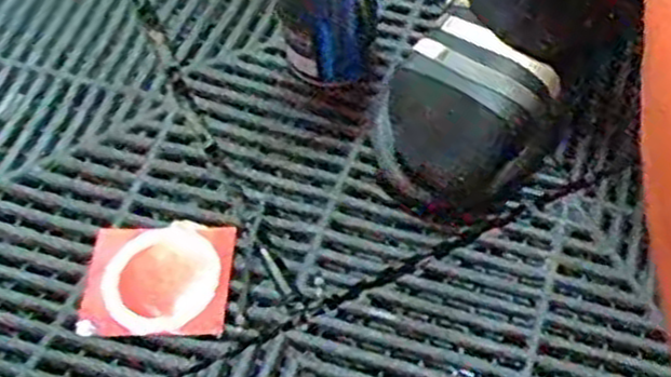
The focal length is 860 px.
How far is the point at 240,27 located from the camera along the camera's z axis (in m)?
0.651

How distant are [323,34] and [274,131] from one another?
7.6 centimetres

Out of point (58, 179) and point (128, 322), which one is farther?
point (58, 179)

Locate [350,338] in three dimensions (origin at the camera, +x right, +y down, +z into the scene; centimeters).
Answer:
(1.0, 8.9, 51.3)

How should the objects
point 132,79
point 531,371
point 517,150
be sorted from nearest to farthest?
point 531,371
point 517,150
point 132,79

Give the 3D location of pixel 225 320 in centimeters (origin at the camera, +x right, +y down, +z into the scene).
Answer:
(-6.3, 7.7, 51.9)

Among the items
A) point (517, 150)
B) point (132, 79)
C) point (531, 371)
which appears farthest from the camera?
point (132, 79)

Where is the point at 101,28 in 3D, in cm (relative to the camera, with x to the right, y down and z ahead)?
(-16.6, -11.5, 64.9)

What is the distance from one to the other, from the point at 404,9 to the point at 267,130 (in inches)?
5.69

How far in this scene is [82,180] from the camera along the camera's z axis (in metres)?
0.590

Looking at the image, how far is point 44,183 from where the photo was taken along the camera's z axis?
0.591m

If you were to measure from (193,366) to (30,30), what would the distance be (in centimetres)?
29.7

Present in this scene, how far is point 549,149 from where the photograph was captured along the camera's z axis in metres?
0.553

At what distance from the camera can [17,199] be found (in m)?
0.586

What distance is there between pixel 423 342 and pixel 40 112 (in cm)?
31.0

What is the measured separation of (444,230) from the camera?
0.546m

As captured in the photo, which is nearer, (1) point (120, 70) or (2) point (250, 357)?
(2) point (250, 357)

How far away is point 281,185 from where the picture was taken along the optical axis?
1.880 ft

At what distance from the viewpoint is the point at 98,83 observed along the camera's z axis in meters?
0.622

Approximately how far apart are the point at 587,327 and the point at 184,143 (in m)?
0.288

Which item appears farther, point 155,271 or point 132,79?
point 132,79

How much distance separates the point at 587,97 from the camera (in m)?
0.543

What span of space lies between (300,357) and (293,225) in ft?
0.292
